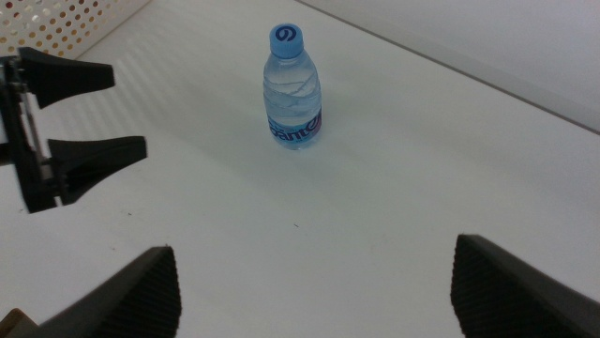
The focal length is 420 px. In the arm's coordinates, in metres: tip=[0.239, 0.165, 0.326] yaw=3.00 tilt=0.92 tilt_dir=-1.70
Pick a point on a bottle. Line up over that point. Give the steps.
Bottle: pixel (291, 84)
Going straight down, the gripper lands: below the image
Offset right in the image ≈ -0.018 m
Offset up in the image ≈ 0.278 m
Image right, in the arm's axes = (cos(yaw), sin(yaw)) = (cos(3.00), sin(3.00)) = (-0.990, 0.141)
Image up, in the arm's axes = (-sin(yaw), cos(yaw)) = (-0.141, -0.990)
Move = offset right * image right + offset up * image up = -0.018 * (-0.990, 0.141) + 0.278 * (-0.141, -0.990) = (-0.021, -0.278) m
Target = tip + move = (0.239, 0.165) + (-0.021, -0.278) = (0.218, -0.113) m
Length of the move = sqrt((-0.021)^2 + (-0.278)^2) = 0.279 m
Already lined up (within 0.02 m)? 0.279 >= 0.02, so no
